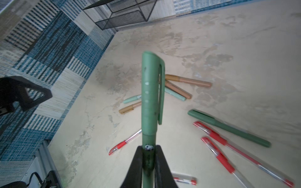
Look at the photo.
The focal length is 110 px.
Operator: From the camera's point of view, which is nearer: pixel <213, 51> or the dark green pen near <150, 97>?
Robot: It looks like the dark green pen near <150, 97> is nearer.
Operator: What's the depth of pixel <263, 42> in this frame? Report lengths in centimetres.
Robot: 24.7 cm, roughly.
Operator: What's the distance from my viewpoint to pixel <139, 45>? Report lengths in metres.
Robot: Close to 0.492 m.
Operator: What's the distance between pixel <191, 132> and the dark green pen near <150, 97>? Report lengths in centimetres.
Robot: Close to 20.9 cm.
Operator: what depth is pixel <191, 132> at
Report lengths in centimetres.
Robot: I'd say 24.2 cm.
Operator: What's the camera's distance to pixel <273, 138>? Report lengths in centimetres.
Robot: It's roughly 17.9 cm from the lens.
